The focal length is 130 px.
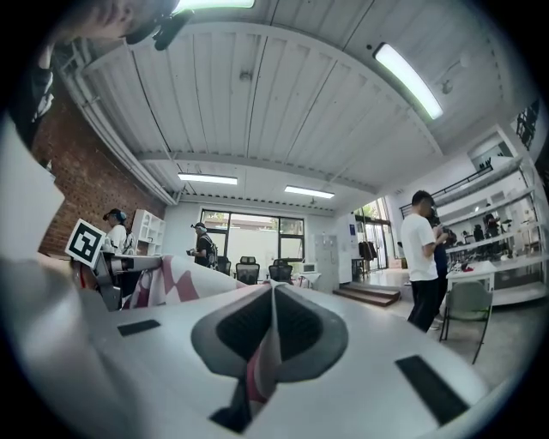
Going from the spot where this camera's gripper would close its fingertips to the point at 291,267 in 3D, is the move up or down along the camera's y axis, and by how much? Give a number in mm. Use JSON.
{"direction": "down", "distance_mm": 961}

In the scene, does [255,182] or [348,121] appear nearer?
[348,121]

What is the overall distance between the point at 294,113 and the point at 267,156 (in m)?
0.95

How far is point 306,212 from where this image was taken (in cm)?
445.5

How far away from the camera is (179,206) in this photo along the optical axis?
11.554 ft

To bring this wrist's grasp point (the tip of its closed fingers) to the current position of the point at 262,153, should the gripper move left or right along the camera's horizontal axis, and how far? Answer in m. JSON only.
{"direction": "left", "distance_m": 0.258}

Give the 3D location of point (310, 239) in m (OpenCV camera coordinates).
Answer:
(1.105, 0.605, 4.056)

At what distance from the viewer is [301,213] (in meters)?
4.63

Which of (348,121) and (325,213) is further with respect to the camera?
(325,213)

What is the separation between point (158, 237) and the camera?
2811 mm

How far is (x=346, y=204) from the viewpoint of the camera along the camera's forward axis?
4.07m

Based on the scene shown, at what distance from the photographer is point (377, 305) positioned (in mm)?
2035

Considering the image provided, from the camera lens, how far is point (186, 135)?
161.8 centimetres

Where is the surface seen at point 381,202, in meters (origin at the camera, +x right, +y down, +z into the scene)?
(4.932, -0.858, 5.087)

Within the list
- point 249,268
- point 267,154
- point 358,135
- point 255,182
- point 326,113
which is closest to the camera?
point 326,113

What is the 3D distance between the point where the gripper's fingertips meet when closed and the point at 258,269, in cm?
275.3

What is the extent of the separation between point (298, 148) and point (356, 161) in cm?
122.8

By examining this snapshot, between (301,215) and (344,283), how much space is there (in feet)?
9.04

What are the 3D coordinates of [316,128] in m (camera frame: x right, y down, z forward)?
(0.582, -1.373, 1.625)

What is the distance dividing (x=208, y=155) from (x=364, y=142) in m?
2.77

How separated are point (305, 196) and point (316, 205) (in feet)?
2.70

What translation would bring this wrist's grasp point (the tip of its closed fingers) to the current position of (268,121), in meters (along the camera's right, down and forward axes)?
(-0.102, -1.454, 1.441)

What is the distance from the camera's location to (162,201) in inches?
124.90

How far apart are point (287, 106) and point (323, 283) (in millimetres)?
4173

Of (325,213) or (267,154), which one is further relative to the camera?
(325,213)

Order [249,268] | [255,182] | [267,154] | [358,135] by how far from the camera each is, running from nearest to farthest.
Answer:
1. [358,135]
2. [267,154]
3. [249,268]
4. [255,182]

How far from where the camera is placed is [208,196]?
3.66 m
